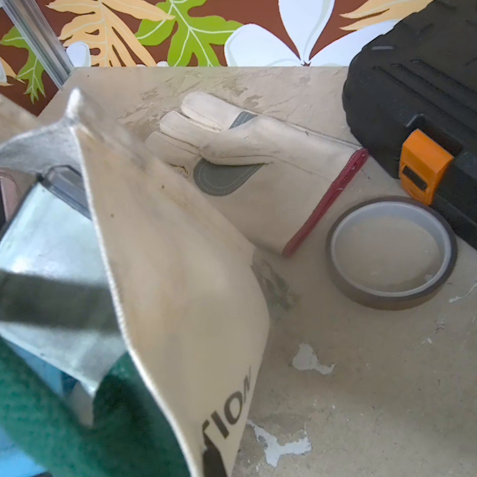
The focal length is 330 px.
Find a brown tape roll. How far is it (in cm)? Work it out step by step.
Location: (399, 208)
Edges: (391, 196), (391, 309)
Span in pixels = 309 - 196 = 113 px
True span ~ 9.3 cm
Distance = focal length * true span / span in pixels = 330 * 9.3 / 113 = 27.2 cm
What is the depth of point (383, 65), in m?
0.282
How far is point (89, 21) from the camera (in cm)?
54.6
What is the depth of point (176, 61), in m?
0.528
